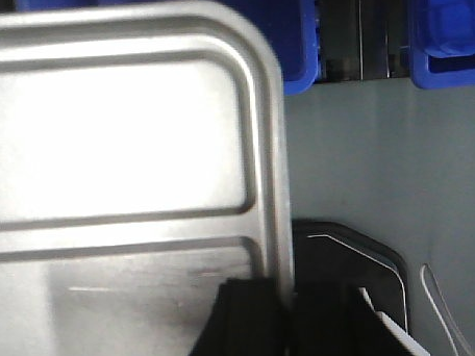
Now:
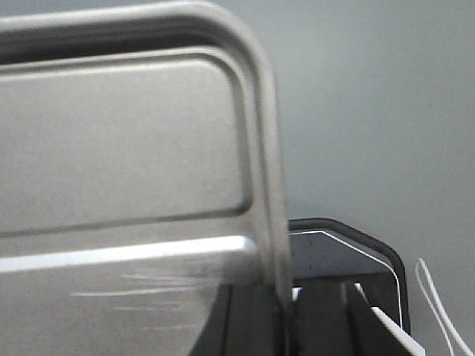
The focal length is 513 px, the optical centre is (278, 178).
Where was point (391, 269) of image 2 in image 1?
[396, 273]
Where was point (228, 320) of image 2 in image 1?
on the gripper
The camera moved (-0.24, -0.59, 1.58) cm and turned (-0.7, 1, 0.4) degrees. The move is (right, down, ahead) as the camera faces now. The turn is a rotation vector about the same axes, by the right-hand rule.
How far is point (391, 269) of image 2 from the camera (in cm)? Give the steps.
In image 1: (396, 273)
Lens distortion: small
Without the rotation = (396, 273) rotated by (0.7, -1, -0.4) degrees = (387, 265)
Shift in x = 387 - 391 = -4 px, too small to triangulate
Depth by eye ~ 82.3 cm
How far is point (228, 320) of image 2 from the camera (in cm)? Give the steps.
In image 1: it moves with the camera, so can't triangulate
Depth by eye ~ 10.2 cm
